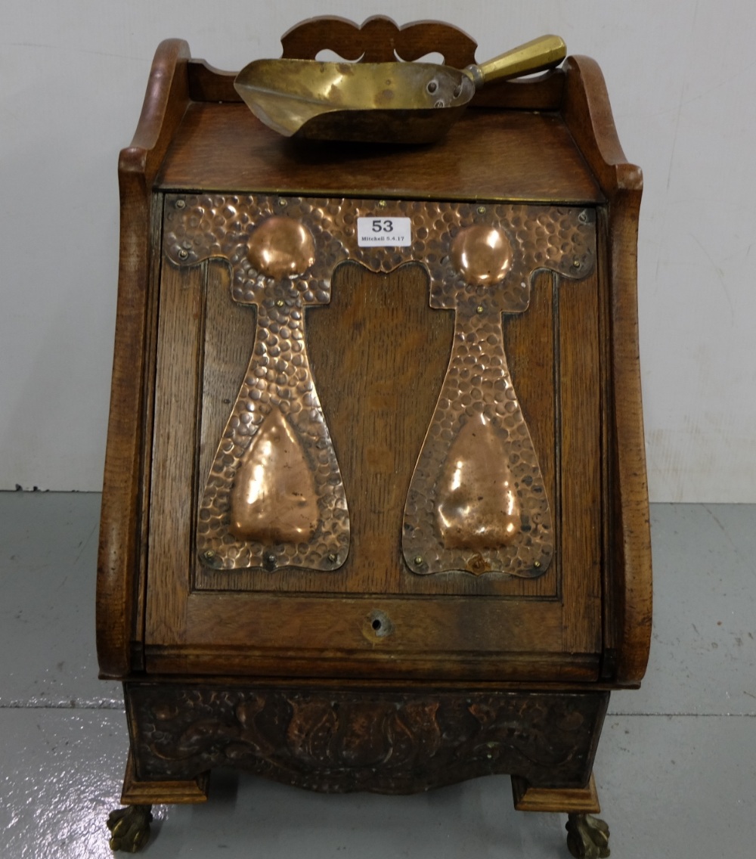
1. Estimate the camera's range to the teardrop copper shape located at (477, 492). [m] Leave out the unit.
0.873
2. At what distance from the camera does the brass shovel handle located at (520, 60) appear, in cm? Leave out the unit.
94.9
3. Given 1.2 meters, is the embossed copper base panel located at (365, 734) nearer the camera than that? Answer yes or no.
Yes.
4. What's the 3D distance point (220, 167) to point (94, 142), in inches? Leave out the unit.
14.5
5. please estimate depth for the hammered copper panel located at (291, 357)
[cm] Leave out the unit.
87.8
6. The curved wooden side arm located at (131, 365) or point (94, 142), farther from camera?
point (94, 142)
